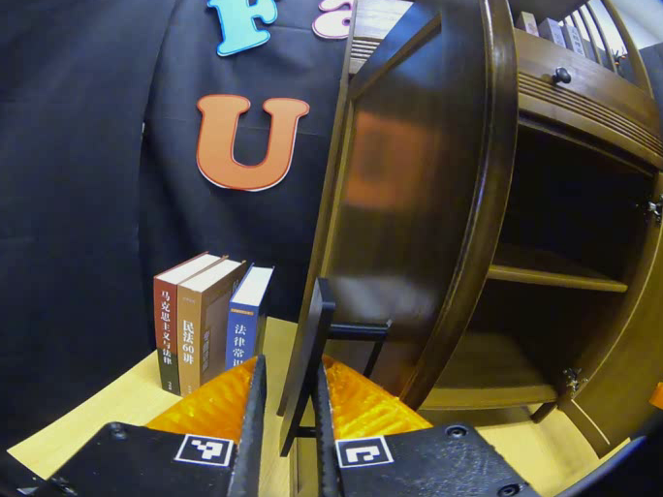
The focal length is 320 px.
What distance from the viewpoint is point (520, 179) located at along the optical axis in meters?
0.563

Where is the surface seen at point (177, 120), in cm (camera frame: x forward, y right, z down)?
(73.9, -43.7, -41.3)

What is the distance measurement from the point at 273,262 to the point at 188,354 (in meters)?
0.506

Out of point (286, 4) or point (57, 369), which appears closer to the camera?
point (57, 369)

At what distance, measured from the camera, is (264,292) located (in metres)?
0.438

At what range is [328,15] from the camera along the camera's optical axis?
27.67 inches

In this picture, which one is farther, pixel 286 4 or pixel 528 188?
pixel 286 4

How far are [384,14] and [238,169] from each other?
0.638 meters

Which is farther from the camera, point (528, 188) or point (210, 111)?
point (210, 111)

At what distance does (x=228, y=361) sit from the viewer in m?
0.417

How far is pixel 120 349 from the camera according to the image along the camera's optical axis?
756mm

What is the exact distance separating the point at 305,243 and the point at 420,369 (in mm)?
764

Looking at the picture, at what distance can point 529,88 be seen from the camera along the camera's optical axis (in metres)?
0.284

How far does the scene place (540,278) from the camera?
1.187 feet

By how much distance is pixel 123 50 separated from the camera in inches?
20.11

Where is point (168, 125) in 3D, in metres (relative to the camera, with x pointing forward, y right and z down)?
(0.734, -0.465, -0.397)

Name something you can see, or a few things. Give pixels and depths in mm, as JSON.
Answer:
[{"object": "pale floor", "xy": [118, 404], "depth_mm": 374}]

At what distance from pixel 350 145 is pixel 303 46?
2.236 ft
